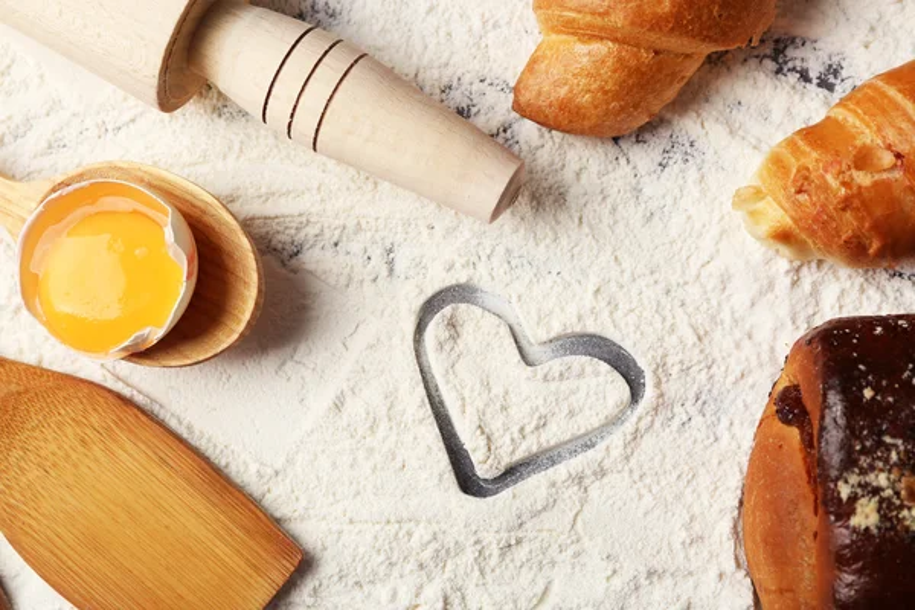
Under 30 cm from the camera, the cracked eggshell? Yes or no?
no
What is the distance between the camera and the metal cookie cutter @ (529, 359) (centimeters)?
38.5
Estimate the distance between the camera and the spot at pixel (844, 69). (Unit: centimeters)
37.8
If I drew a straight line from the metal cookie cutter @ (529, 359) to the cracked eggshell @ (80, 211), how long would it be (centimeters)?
12.0
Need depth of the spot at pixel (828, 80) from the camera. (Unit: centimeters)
37.8
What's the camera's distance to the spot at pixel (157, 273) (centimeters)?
35.9
